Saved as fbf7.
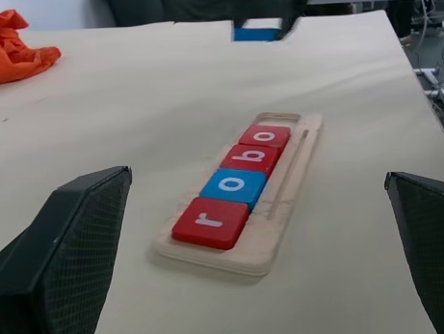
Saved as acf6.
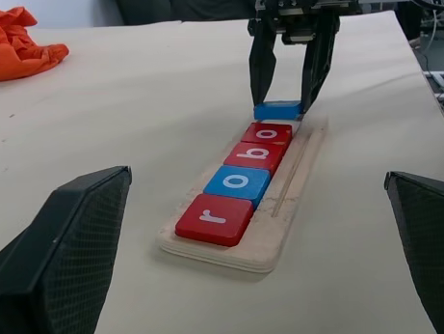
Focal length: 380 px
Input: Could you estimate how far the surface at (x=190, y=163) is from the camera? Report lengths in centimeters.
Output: 24.6
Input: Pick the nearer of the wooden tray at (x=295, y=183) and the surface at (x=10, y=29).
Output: wooden tray at (x=295, y=183)
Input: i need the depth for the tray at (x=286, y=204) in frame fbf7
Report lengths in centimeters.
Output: 19.0
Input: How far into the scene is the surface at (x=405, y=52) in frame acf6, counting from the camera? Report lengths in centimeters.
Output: 43.1
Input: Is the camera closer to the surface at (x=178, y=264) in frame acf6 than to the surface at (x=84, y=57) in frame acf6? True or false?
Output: true
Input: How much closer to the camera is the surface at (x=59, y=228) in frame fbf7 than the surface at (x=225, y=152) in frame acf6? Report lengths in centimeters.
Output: 18.0
